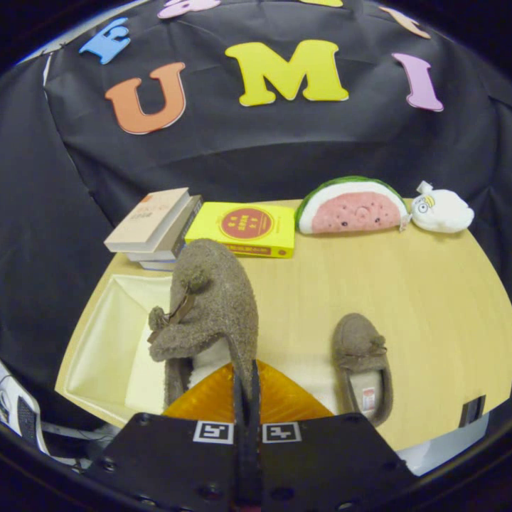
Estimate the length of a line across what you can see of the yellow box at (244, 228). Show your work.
Physical span ≈ 25.8 cm
Edge pixels: (191, 224), (294, 233)
Span in the image = √((294 - 191)² + (233 - 224)²) = 103 px
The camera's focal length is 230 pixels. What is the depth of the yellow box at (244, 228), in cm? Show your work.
Depth = focal length × physical span / span in the image = 230 × 25.8 / 103 = 57.6 cm
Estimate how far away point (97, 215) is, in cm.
89.5
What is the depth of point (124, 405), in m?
0.279
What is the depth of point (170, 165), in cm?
77.1
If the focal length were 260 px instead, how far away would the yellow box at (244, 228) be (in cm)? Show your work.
Depth = focal length × physical span / span in the image = 260 × 25.8 / 103 = 65.1 cm
